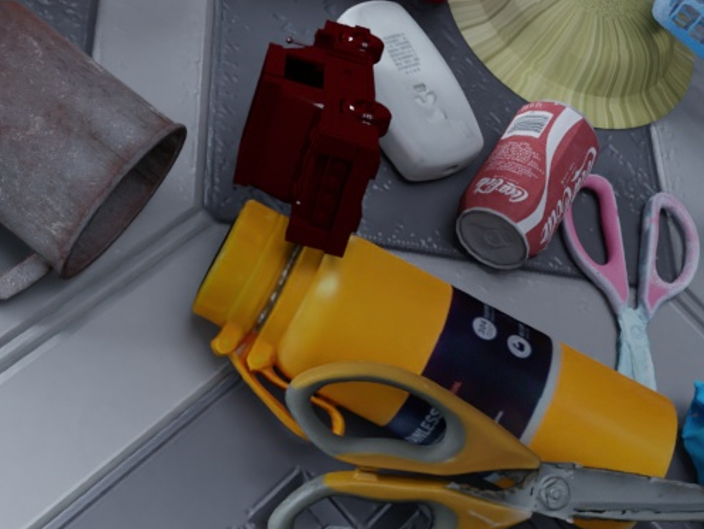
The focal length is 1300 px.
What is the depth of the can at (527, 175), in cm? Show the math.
Opposite edges: (575, 109), (477, 262)
Physical size ≈ 10.2 cm
Size in the image = √((575 - 477)² + (262 - 109)²) = 182 px
Distance = focal length · physical size / size in the image = 1300 · 10.2 / 182 = 72.9 cm
